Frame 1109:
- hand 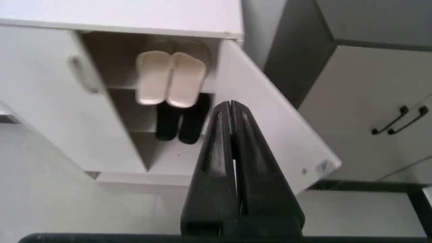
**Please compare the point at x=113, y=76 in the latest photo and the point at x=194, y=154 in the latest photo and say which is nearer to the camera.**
The point at x=113, y=76 in the latest photo

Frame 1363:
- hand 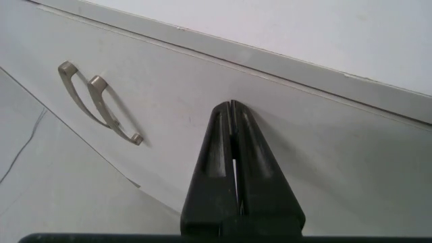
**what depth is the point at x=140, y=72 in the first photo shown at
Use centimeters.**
Approximately 61.4 centimeters

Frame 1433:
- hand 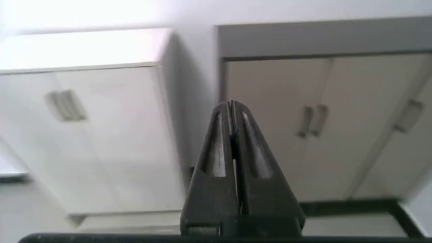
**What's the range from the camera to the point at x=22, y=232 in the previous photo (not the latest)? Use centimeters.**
Approximately 90.6 centimeters

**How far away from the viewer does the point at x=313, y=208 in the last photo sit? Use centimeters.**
Approximately 106.2 centimeters

